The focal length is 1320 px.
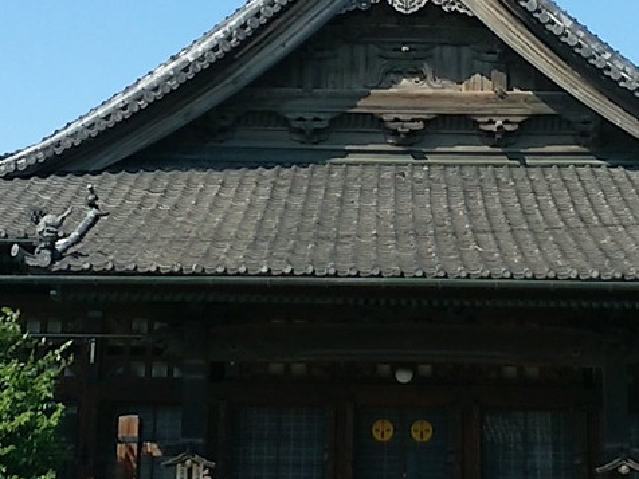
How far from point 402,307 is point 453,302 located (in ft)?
3.25

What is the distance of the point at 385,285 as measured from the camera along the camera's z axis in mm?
15605

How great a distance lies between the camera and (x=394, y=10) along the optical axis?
20.1 metres

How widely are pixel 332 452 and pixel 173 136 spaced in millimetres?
5503

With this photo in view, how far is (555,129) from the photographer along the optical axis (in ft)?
67.0

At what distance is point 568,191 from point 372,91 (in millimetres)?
3390

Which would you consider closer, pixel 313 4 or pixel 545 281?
pixel 545 281

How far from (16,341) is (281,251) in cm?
327

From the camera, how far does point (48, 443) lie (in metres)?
14.7

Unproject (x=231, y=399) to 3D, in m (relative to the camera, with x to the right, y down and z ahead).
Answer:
(-1.21, 2.20, 18.72)

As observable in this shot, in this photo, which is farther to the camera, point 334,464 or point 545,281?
point 334,464

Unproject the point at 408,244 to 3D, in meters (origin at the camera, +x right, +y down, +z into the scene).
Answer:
(1.13, 0.07, 16.74)

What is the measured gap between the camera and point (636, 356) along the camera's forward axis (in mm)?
16730

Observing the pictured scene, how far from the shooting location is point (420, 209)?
1827 cm

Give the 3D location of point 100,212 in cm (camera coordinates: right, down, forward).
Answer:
(-291, -37, 1786)

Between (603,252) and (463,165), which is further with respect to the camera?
(463,165)

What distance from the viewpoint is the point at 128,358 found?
18484mm

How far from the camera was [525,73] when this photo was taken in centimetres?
2028

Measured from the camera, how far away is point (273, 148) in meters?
20.5

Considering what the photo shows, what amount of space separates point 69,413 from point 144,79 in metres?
5.11

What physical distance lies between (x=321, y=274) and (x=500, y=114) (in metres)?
5.81
